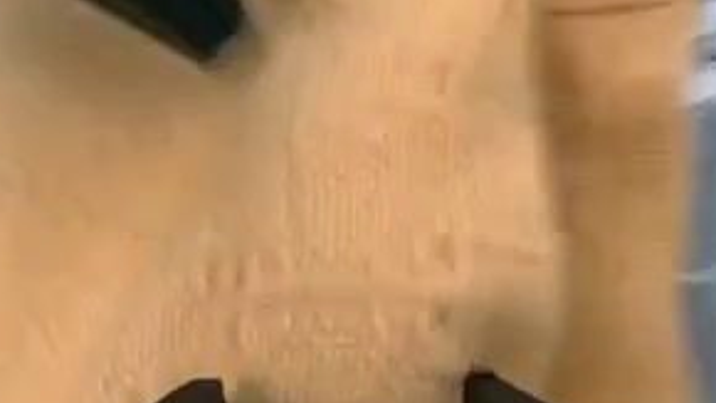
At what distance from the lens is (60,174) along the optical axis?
14.0 centimetres

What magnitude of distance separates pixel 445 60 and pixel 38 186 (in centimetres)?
7.4

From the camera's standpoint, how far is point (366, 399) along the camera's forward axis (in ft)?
0.374

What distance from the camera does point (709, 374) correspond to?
15.6cm

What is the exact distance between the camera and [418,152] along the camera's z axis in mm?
130

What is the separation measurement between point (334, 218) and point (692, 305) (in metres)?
0.079

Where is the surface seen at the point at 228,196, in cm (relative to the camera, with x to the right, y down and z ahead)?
(-2.1, -0.1, 13.0)

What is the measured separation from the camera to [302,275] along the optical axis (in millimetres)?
121

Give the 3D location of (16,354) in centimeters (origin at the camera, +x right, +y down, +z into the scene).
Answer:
(-5.7, 2.5, 12.7)

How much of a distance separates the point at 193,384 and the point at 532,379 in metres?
0.055

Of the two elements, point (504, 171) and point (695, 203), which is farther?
point (695, 203)

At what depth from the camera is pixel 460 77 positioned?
13.6cm

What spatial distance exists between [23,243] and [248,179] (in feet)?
0.140

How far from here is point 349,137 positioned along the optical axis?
130mm

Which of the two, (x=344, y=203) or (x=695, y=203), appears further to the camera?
(x=695, y=203)

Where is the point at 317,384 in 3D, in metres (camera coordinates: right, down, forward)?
(-0.006, 0.027, 0.115)

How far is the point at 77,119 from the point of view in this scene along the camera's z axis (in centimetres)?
14.4

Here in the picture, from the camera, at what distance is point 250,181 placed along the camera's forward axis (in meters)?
0.130

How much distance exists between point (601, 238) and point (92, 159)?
0.092m

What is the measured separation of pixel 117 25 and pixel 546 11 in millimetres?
78

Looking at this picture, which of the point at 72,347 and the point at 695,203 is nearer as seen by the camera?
the point at 72,347
